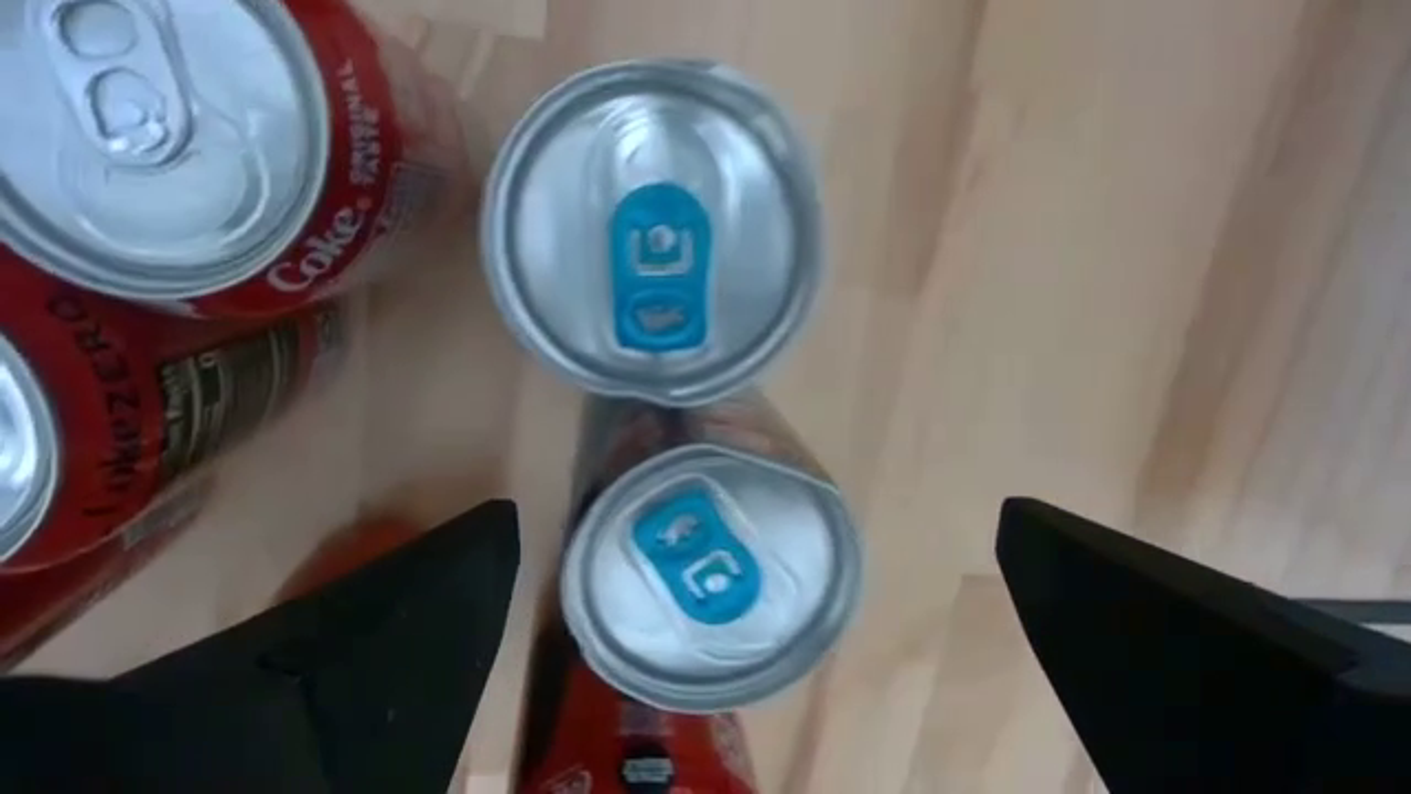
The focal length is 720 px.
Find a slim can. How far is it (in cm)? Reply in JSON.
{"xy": [713, 559], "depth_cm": 11.8}
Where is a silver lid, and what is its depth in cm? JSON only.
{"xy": [653, 239], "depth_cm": 10.7}
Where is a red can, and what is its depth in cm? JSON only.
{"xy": [139, 387], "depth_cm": 12.6}
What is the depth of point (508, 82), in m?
0.220
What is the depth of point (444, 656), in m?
0.082
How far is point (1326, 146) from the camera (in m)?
0.262
